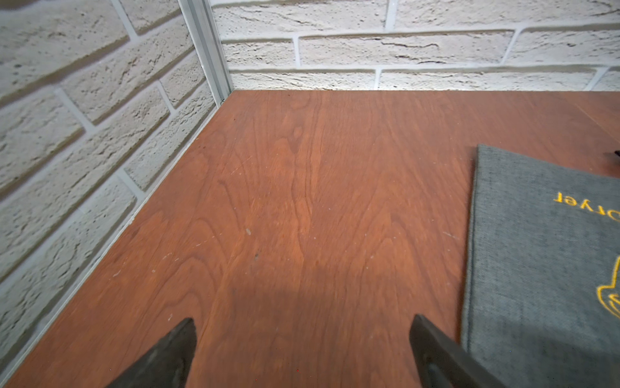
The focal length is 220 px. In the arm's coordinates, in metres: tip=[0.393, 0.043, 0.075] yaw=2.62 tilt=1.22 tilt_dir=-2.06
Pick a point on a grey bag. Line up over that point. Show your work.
Grey bag: at (541, 330)
Spot straight below the gripper: (314, 354)
Offset right in the picture ≈ 0.147 m
Offset up in the picture ≈ 0.009 m
Picture right, in the arm's axes = (cos(yaw), sin(yaw)) = (cos(2.62), sin(2.62)) = (-0.867, 0.498)
Picture up, in the arm's axes = (-sin(yaw), cos(yaw)) = (-0.498, -0.867)
Move = offset right × picture right + offset up × picture up = 0.147 × (-0.867, 0.498) + 0.009 × (-0.498, -0.867) = (-0.132, 0.065) m
Goal = tip + move = (0.393, 0.043) + (-0.132, 0.065) = (0.261, 0.108) m
Length of the move = √((-0.132)² + 0.065²) = 0.147 m
Lined up already (within 0.02 m)? 0.147 ≥ 0.02, so no
